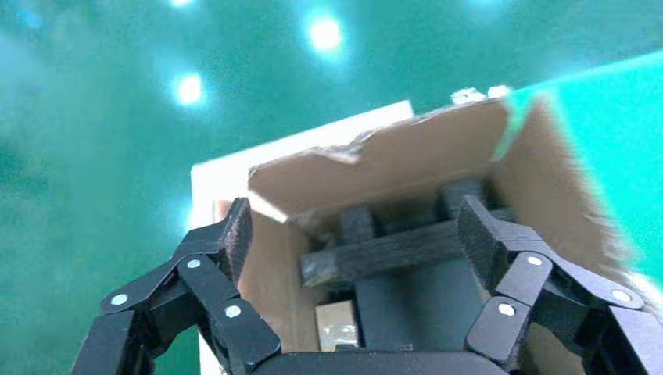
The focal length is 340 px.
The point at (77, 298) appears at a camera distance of 49.7 cm.
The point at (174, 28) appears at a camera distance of 56.0 cm.
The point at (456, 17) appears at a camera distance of 44.2 cm.
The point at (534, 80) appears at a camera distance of 40.4 cm.
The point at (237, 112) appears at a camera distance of 49.7 cm.
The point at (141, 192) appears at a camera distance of 51.0 cm.
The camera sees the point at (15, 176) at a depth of 58.4 cm.
